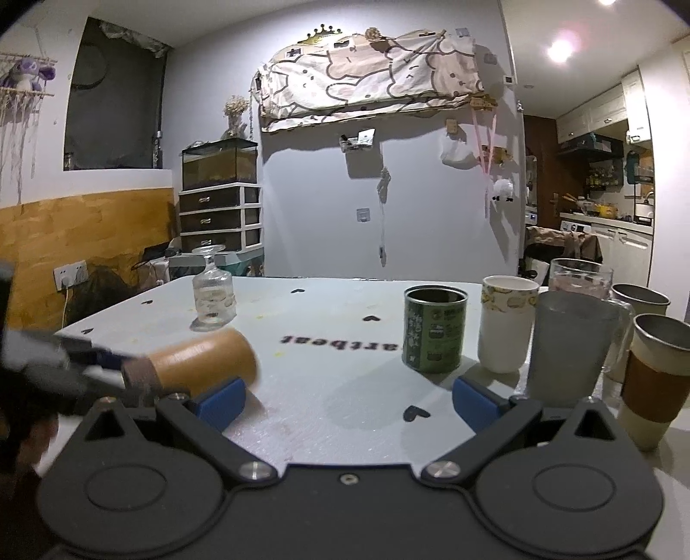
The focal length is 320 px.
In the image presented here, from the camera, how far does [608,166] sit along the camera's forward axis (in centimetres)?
211.4

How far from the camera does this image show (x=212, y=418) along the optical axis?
9.8 centimetres

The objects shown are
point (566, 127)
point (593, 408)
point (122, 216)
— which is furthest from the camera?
point (566, 127)

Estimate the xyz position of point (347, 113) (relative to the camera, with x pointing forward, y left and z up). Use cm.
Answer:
(112.2, 1.8, 73.9)

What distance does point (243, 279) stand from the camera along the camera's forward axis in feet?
2.556

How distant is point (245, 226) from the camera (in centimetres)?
122.1

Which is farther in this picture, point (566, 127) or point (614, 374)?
point (566, 127)

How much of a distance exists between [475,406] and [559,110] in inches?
133.47

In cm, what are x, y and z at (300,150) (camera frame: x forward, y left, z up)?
(124.4, 21.6, 62.7)

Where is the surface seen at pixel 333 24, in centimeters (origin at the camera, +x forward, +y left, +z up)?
(103.0, 8.3, 121.8)

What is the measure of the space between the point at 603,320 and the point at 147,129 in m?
1.869

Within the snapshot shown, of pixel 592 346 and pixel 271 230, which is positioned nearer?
pixel 592 346

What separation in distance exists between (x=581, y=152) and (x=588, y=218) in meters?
0.725

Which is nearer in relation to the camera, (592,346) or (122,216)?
(592,346)

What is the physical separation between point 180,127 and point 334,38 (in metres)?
0.891

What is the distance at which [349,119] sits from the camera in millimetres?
1130

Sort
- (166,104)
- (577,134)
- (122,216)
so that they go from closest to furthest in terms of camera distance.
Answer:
(122,216)
(166,104)
(577,134)

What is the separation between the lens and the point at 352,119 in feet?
3.706

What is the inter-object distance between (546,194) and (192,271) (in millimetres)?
3250

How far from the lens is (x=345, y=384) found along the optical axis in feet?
1.063

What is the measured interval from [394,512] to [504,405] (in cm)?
6.1

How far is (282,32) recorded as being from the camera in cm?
108.5

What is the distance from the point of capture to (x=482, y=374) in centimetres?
32.6
